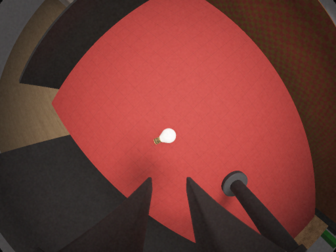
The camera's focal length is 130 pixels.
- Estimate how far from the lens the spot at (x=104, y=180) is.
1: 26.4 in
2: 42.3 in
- 1
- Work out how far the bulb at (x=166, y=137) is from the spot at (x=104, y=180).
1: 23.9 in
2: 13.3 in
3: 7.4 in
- 1
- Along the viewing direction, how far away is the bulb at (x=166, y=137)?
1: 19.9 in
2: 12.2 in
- 2
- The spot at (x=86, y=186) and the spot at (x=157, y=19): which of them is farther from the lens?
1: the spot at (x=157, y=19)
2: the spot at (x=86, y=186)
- 2
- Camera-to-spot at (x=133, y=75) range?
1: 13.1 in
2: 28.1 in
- 1
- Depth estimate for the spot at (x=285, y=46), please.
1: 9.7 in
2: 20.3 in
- 1
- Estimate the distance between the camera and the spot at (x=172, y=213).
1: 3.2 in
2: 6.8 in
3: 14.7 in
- 3
